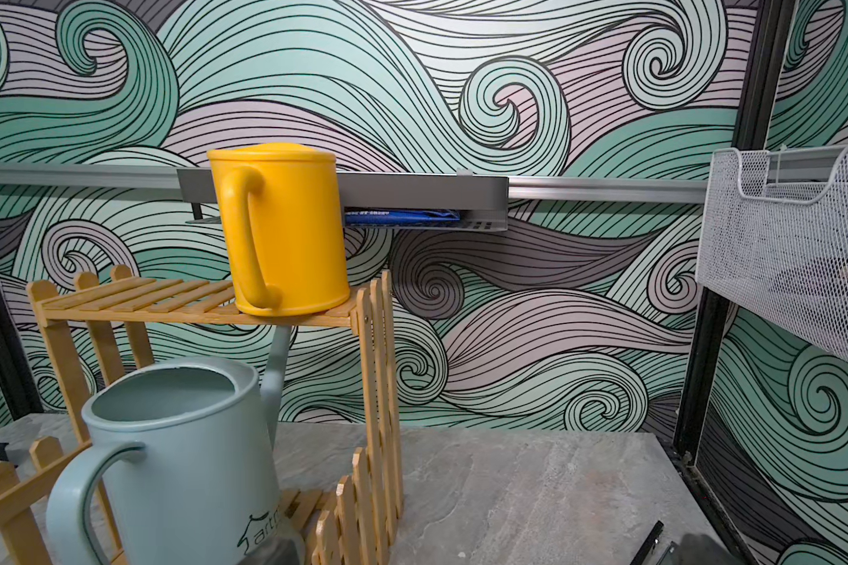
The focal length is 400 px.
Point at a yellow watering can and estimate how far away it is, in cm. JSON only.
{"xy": [275, 181], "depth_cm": 29.4}
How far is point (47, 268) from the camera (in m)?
0.675
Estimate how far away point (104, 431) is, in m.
0.273
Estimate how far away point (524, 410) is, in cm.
70.5
